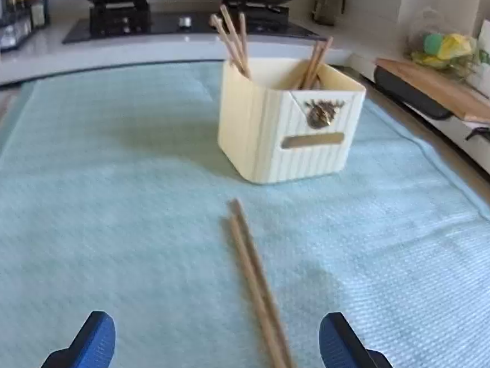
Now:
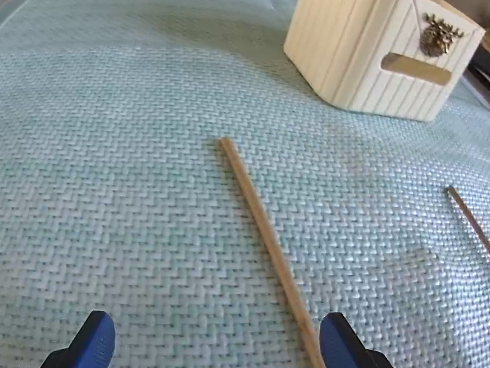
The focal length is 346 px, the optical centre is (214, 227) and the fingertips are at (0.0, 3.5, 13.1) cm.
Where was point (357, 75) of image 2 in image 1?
[265, 159]
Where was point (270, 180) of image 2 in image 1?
[210, 249]
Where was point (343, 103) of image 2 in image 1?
[261, 180]
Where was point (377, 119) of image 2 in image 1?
[291, 184]
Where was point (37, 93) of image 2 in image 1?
[51, 210]
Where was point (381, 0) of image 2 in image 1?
[269, 104]
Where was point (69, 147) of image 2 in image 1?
[83, 247]
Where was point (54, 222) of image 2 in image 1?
[87, 295]
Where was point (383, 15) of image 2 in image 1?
[272, 114]
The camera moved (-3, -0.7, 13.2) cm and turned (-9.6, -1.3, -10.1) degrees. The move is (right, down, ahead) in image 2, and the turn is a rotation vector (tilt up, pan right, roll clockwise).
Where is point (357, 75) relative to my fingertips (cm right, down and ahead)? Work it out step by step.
In image 1: (265, 159)
Lens distortion: too large to triangulate
Depth: about 24.8 cm
Right of the camera: about 11.8 cm
Down from the camera: about -12.6 cm
From the fingertips = (right, down, depth) - fingertips = (11.8, -12.6, 24.8) - (0.0, 3.5, 13.1) = (11.8, -16.1, 11.7) cm
Is that point where the fingertips would close? no
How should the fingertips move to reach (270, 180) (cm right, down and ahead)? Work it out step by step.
In image 1: (210, 249)
Lens distortion: small
Corrected for the turn = (210, 249) rotated by (9.6, 1.3, 10.1) degrees = (219, 191)
Shift in x = 219 - 270 = -51 px
Pixels from centre = 219 - 214 = 5 px
Depth = (focal length * move right - pixels from centre * move ahead) / shift = (346 * (-3) - 5 * 13.2) / (-51) = (-1038 - 66) / (-51) = -1104 / (-51) = 21.6 cm
Right of the camera = (x - centre x) * depth / focal length = (270 - 214) * 21.6 / 346 = 3.5 cm
Down from the camera = (y - centre y) * depth / focal length = (180 - 227) * 21.6 / 346 = -2.9 cm
From the fingertips = (right, down, depth) - fingertips = (3.5, -2.9, 21.6) - (0.0, 3.5, 13.1) = (3.5, -6.4, 8.5) cm
Is that point where the fingertips would close? no
